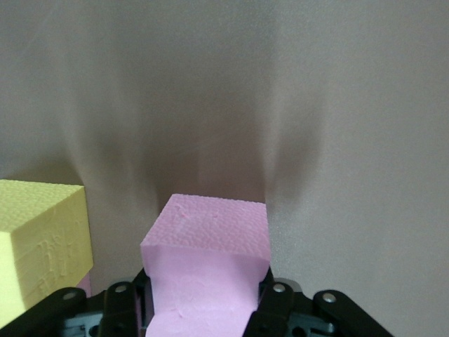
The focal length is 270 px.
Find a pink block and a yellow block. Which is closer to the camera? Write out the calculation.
Pink block: pixel (206, 256), depth ≈ 12.0 cm
Yellow block: pixel (45, 250), depth ≈ 14.8 cm
Comparison: 12.0 < 14.8
Closer: pink block
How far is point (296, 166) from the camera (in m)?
0.164
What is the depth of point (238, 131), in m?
0.161
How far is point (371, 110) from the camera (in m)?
0.152
